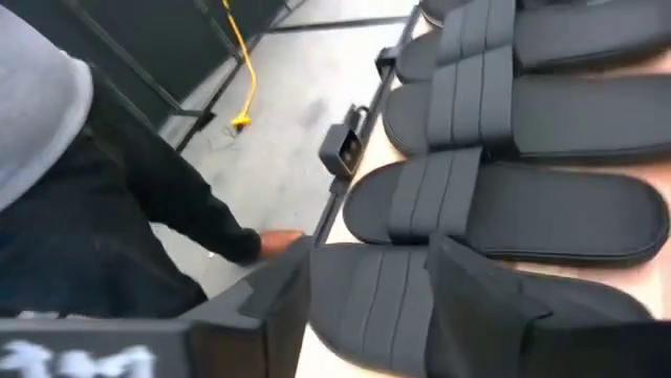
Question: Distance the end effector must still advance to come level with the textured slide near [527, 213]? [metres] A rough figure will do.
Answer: Still 0.16 metres.

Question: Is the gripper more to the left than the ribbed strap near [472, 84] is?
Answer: yes

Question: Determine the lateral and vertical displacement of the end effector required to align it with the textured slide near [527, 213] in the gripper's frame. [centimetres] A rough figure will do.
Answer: Go 15 centimetres right and 6 centimetres down.

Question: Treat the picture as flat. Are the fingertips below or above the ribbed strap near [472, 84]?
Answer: The fingertips appear below the ribbed strap near [472, 84] in the picture.

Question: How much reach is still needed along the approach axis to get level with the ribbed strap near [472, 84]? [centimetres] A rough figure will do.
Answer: 25 centimetres more.

